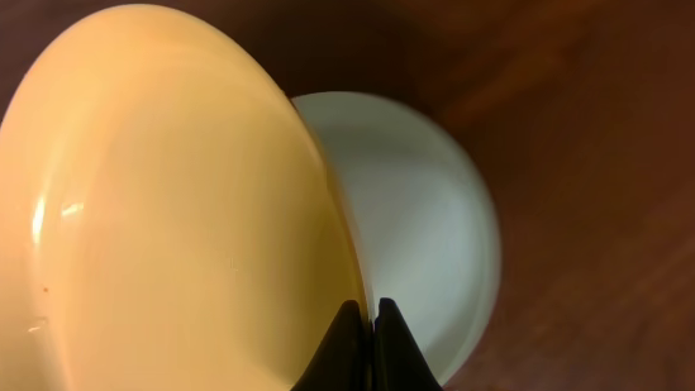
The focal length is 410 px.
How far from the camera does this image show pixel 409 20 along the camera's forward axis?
253mm

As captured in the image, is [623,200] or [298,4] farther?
[298,4]

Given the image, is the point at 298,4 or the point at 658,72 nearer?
the point at 658,72

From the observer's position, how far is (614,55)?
217 millimetres

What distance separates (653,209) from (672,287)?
0.127 feet

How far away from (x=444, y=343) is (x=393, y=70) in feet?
0.53

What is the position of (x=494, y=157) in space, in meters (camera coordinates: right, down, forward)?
(0.082, -0.021, 0.225)

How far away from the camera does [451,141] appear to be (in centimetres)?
23.0

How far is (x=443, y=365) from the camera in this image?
0.690ft

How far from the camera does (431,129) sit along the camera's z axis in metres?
0.23

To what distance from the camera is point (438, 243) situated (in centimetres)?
22.0

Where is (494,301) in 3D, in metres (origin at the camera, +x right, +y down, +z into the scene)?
(0.077, 0.055, 0.212)

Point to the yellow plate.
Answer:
(152, 213)

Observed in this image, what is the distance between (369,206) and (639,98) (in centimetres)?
15.7

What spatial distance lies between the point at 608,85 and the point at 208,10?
0.27 m

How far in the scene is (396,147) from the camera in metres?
0.23

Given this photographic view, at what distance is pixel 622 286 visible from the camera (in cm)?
19.8
